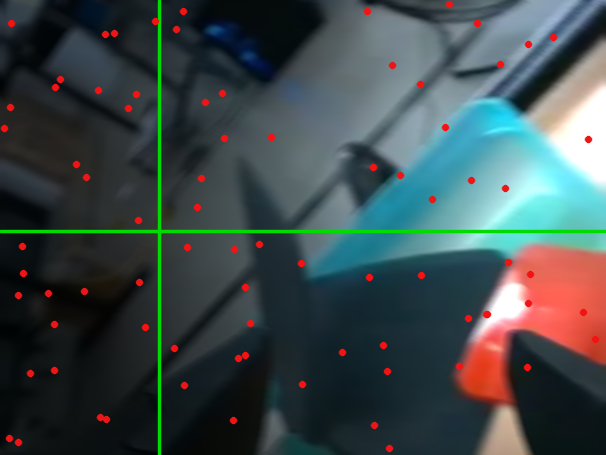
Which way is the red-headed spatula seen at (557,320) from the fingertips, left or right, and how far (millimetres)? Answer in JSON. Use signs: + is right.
{"right_mm": 81}

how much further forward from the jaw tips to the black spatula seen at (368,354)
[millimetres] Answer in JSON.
{"estimate_mm": 137}

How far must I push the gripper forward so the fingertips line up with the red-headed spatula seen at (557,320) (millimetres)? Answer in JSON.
{"estimate_mm": 99}

